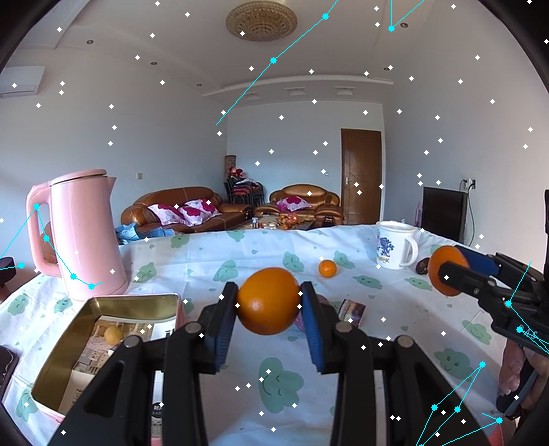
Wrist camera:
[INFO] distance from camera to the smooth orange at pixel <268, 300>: 0.10 metres
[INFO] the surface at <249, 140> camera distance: 4.47 metres
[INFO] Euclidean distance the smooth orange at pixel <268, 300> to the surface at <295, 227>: 2.14 metres
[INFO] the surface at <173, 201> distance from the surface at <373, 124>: 4.16 metres
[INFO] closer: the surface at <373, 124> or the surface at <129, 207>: The surface at <129, 207>
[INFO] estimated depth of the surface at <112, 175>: 2.03 metres
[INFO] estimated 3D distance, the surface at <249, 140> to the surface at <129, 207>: 3.13 metres
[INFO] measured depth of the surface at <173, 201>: 2.78 metres
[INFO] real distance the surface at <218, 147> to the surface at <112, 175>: 2.70 metres
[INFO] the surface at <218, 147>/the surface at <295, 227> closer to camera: The surface at <295, 227>
